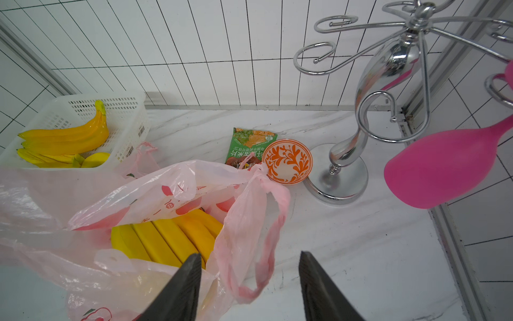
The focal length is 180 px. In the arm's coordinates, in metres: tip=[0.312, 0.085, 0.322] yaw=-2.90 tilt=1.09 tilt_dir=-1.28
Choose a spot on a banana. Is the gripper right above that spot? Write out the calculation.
Banana: at (166, 238)
Spot straight below the gripper: (266, 289)
Offset right in the image ≈ -0.177 m
Offset up in the image ≈ 0.068 m
Image right, in the arm's axes = (cos(yaw), sin(yaw)) = (cos(-2.90), sin(-2.90)) = (-0.971, -0.239)
Image up, in the arm's axes = (-sin(yaw), cos(yaw)) = (0.239, -0.971)
Move = offset right × image right + offset up × image up = -0.177 × (-0.971, -0.239) + 0.068 × (0.239, -0.971) = (0.188, -0.024) m
Goal = tip + move = (0.312, 0.085) + (0.188, -0.024) = (0.500, 0.061) m
Length of the move = √(0.188² + (-0.024)²) = 0.190 m
Lined up (within 0.02 m)? 0.190 ≥ 0.02, so no
